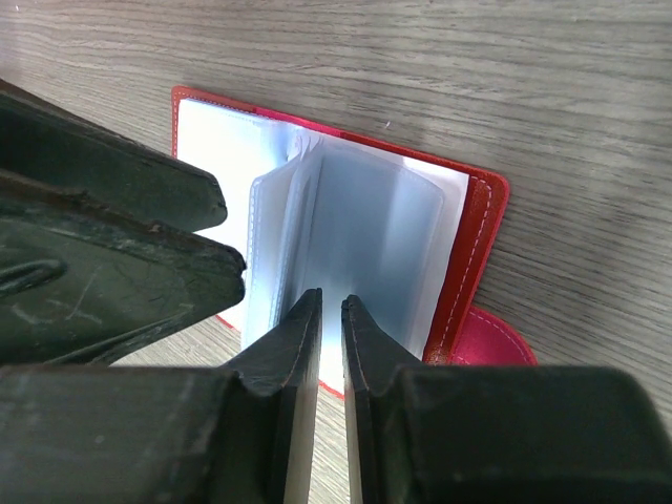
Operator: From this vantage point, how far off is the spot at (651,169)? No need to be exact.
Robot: approx. 9 centimetres
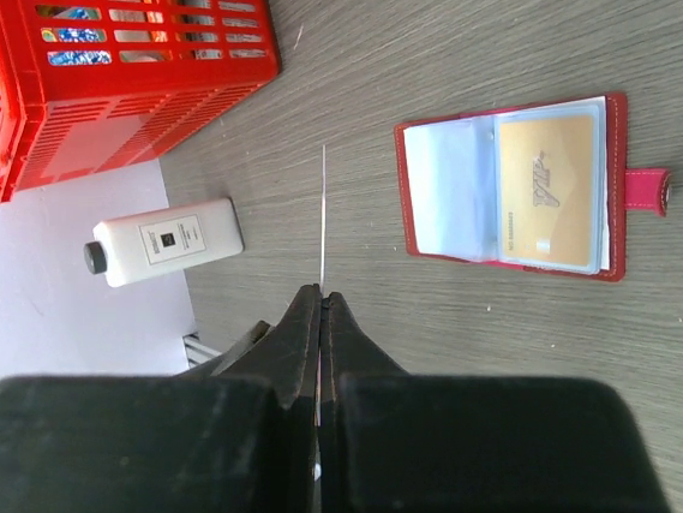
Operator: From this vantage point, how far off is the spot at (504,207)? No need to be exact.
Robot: approx. 30 centimetres
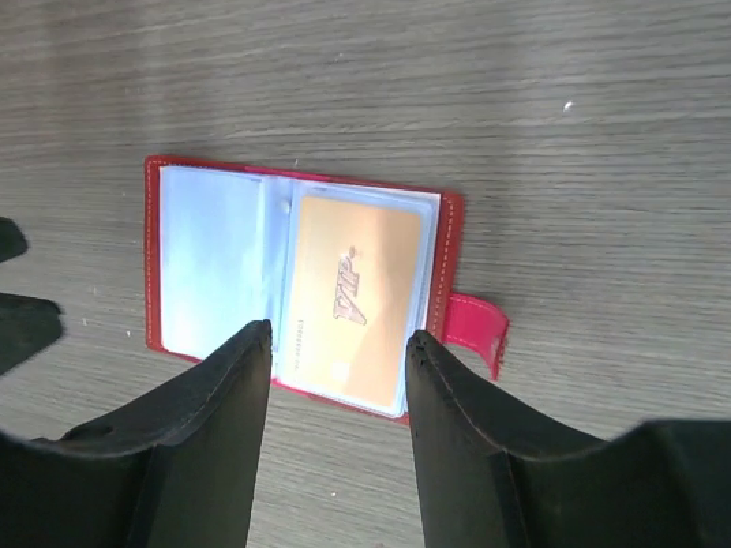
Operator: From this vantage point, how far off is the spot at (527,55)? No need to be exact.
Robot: approx. 19 centimetres
